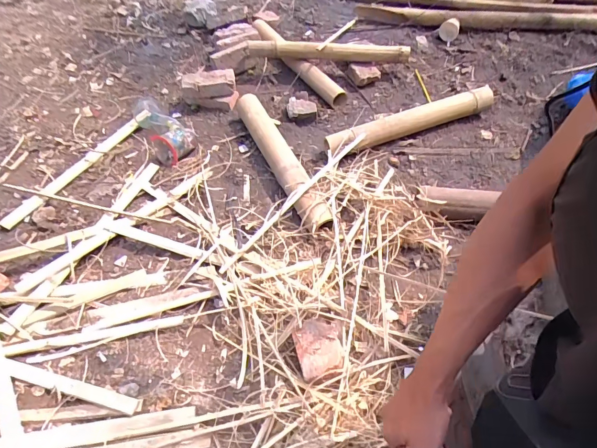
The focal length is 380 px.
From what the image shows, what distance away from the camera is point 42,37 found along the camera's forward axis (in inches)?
63.89

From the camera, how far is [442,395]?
464mm

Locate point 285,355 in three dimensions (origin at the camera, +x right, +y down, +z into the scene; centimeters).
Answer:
(-2.7, 27.0, 78.4)

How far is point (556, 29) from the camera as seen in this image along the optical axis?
1.564 meters

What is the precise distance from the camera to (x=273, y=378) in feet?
2.547

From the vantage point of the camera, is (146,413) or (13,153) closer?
(146,413)

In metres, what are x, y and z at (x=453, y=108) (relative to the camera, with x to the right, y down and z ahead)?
(0.483, -0.358, 1.190)

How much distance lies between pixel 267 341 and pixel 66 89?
1.215 m

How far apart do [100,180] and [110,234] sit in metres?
0.243

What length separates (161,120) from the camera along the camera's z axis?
3.912 ft

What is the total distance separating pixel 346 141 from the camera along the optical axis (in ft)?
3.476

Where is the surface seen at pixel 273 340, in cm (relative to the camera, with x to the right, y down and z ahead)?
(-5.1, 24.1, 79.4)

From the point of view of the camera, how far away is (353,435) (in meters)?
0.651

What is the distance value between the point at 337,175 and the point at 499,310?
578mm

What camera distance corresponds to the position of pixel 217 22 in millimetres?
1495

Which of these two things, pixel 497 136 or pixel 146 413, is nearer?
pixel 146 413

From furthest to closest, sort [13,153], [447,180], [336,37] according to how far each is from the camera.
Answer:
1. [336,37]
2. [13,153]
3. [447,180]

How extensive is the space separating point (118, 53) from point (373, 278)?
134.9 cm

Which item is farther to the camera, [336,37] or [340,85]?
[336,37]

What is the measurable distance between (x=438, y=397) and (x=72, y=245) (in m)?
0.862

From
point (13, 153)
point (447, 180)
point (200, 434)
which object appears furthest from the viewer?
point (13, 153)

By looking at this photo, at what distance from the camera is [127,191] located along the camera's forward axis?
1065mm

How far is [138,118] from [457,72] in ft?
3.635
